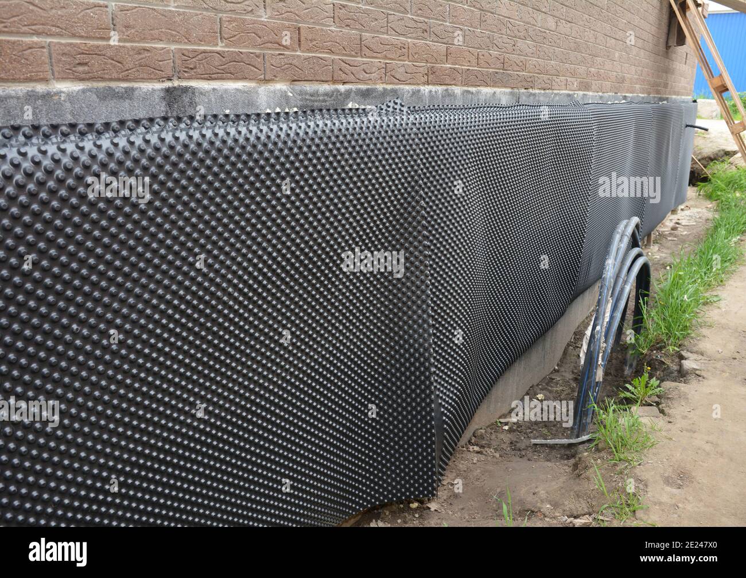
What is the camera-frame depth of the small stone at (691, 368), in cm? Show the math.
Edge pixels: (679, 368), (701, 368)
Actual size across the view ≈ 14.0 cm
Size in pixels = 701 - 679 = 22 px
Focal length ≈ 580 px
Depth = focal length × actual size / size in pixels = 580 × 14.0 / 22 = 369.1 cm
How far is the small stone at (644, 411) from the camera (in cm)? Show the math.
Edge pixels: (633, 411), (659, 411)
Actual size across the view ≈ 14.5 cm
Size in pixels = 659 - 633 = 26 px
Depth = focal length × actual size / size in pixels = 580 × 14.5 / 26 = 323.5 cm
